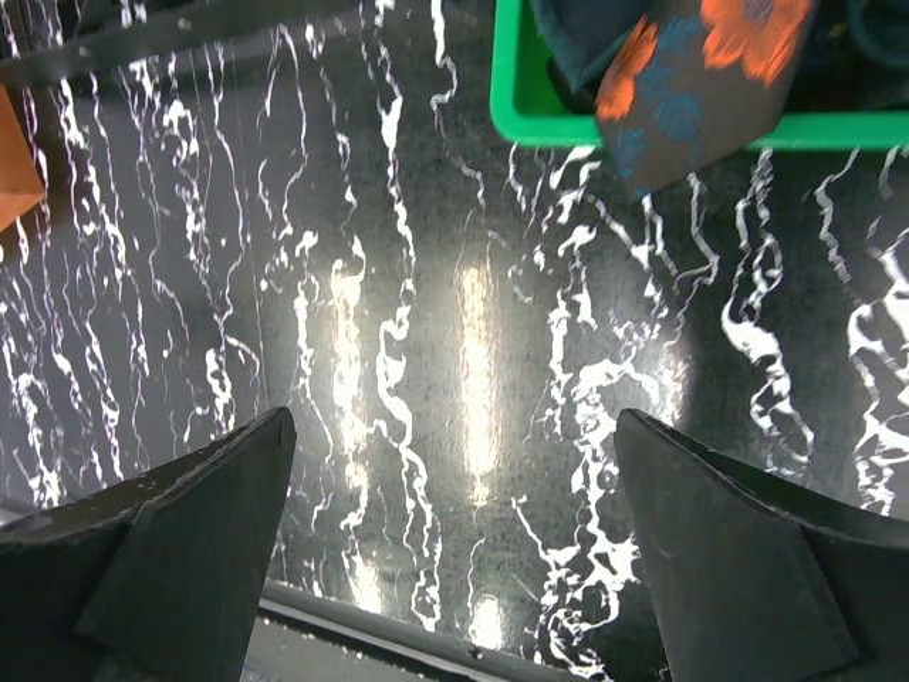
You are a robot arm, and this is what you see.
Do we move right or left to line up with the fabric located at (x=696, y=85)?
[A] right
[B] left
A
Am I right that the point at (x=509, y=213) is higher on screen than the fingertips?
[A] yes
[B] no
A
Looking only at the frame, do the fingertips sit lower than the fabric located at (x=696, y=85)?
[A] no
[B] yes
B
